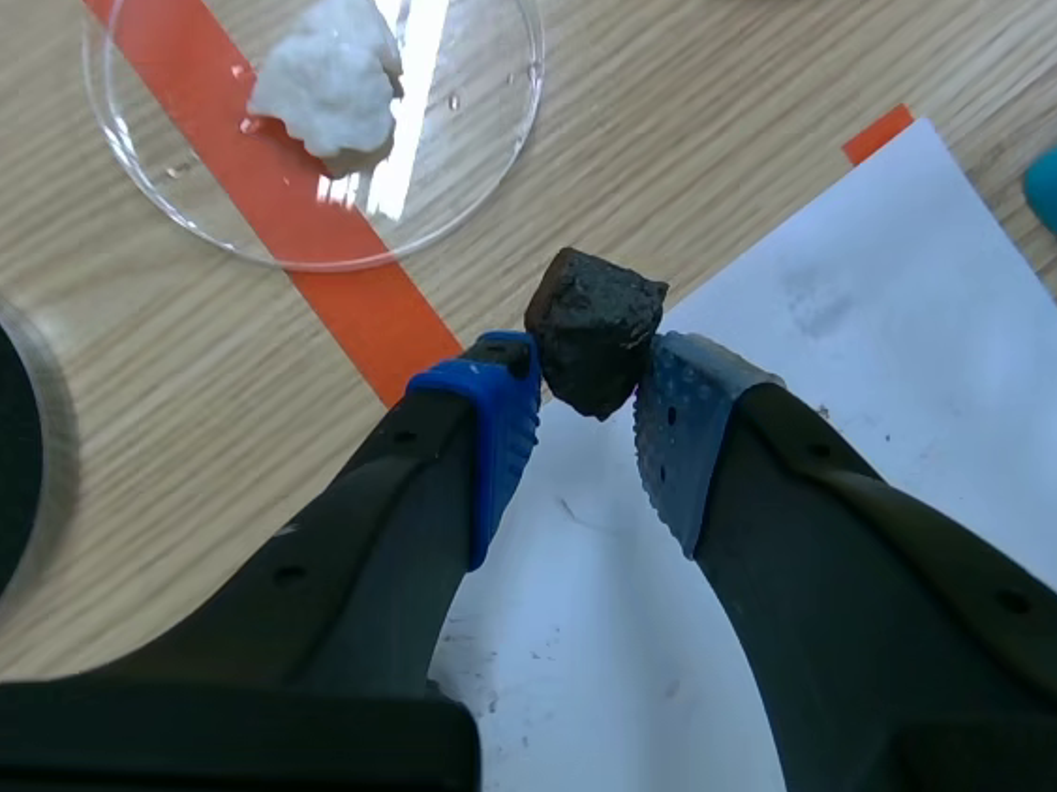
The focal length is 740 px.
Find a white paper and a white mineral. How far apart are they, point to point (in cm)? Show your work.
White paper: at (875, 383), depth: about 16.1 cm
White mineral: at (333, 77), depth: about 14.2 cm
Offset in the image plane: about 12.9 cm
Depth offset = 16.1 - 14.2 = 1.9 cm
Straight-line distance = sqrt(offset in the image plane^2 + depth offset^2) = sqrt(12.9^2 + 1.9^2) = 13.0 cm
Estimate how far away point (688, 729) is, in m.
0.15
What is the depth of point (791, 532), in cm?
9.8
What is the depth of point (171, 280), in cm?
15.0
